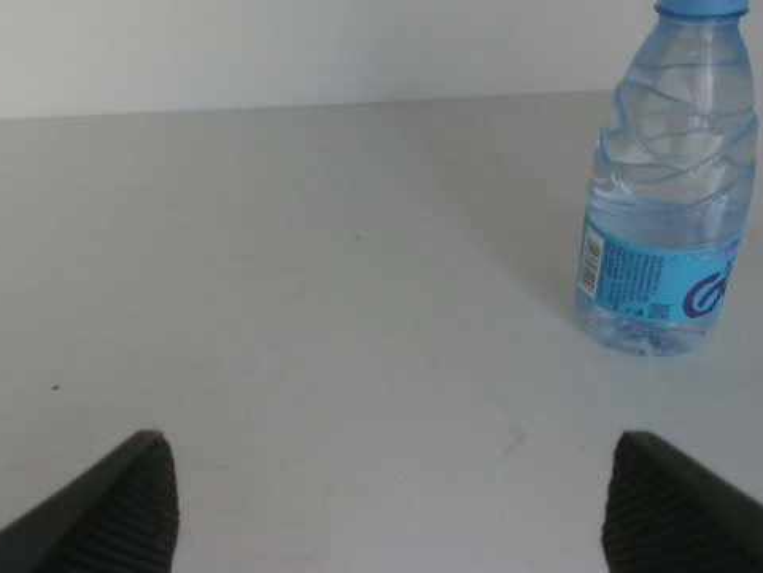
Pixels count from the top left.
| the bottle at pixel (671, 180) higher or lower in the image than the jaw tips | higher |
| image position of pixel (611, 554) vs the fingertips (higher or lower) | lower |
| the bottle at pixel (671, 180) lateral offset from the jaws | right: 0.12 m |
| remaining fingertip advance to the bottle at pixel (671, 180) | 0.18 m |
